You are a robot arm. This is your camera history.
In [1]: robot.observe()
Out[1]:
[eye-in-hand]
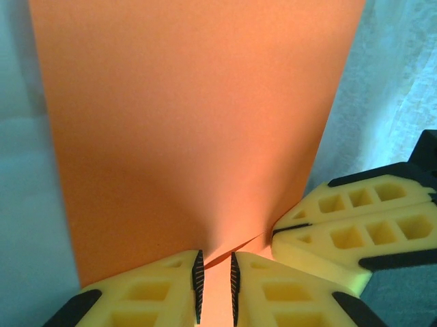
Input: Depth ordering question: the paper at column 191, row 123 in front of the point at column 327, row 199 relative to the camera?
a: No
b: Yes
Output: b
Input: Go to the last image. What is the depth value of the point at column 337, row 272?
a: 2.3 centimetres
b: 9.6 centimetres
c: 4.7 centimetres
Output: b
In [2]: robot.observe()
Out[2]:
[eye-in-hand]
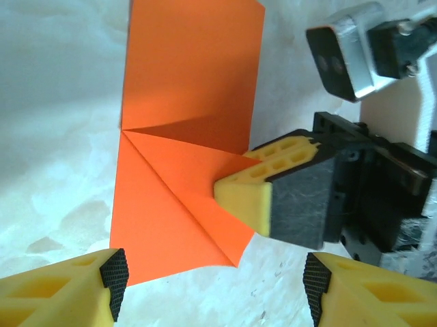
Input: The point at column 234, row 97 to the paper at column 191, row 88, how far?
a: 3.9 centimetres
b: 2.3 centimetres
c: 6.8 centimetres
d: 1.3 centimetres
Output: a
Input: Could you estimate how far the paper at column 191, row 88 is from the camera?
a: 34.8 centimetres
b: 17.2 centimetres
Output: b
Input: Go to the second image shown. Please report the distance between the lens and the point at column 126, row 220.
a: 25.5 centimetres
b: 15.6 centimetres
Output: b
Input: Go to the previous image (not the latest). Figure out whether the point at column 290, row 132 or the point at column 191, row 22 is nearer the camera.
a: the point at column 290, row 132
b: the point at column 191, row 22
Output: b
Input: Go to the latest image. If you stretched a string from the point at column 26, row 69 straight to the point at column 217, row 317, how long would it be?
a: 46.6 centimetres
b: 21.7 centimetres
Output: b
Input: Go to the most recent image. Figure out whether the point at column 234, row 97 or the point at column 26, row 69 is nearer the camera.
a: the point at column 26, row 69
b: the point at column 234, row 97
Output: a
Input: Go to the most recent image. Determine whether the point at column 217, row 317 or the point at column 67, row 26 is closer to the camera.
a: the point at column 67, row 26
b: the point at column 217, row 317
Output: a
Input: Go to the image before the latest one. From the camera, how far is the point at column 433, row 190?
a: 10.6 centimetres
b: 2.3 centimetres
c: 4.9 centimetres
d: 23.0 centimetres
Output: a
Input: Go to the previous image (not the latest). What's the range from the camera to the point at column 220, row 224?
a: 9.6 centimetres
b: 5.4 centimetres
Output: a
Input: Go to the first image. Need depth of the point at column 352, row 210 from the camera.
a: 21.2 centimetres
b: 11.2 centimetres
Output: b
